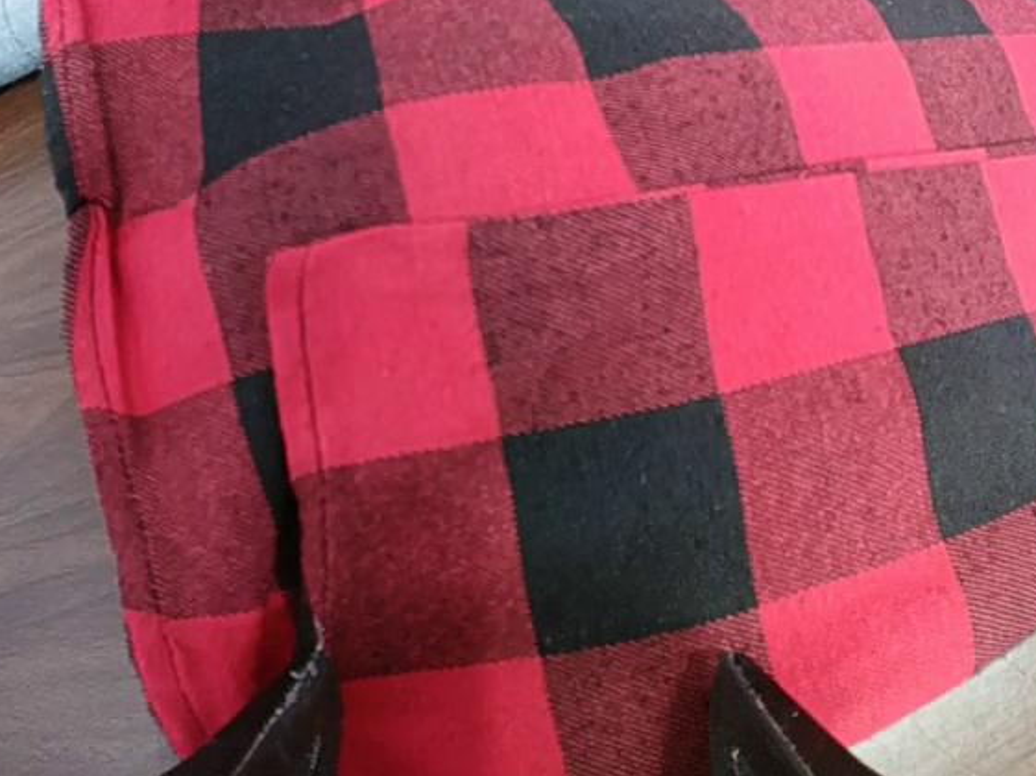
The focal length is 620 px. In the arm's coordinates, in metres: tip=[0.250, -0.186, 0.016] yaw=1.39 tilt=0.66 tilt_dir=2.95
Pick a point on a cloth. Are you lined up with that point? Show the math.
Cloth: pixel (615, 255)
Where the gripper would land, going straight down: (525, 687)
Error right in the image ≈ 0.015 m
Error up in the image ≈ 0.072 m
Image right, in the arm's axes = (cos(yaw), sin(yaw)) = (cos(1.39), sin(1.39)) = (0.180, 0.984)
Image up, in the arm's axes = (-sin(yaw), cos(yaw)) = (-0.984, 0.180)
Move = error right · image right + error up · image up = 0.015 · (0.180, 0.984) + 0.072 · (-0.984, 0.180) = (-0.068, 0.028) m
Goal = tip + move = (0.250, -0.186) + (-0.068, 0.028) = (0.182, -0.158) m
Length of the move = √((-0.068)² + 0.028²) = 0.074 m
Lined up (within 0.02 m)? 0.074 ≥ 0.02, so no
